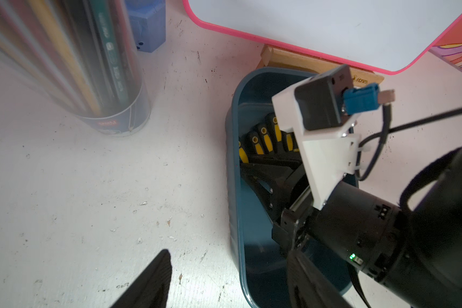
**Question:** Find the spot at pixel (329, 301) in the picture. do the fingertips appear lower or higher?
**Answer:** higher

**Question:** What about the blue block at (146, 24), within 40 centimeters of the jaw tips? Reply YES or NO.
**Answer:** YES

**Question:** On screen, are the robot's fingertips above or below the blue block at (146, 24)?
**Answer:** below

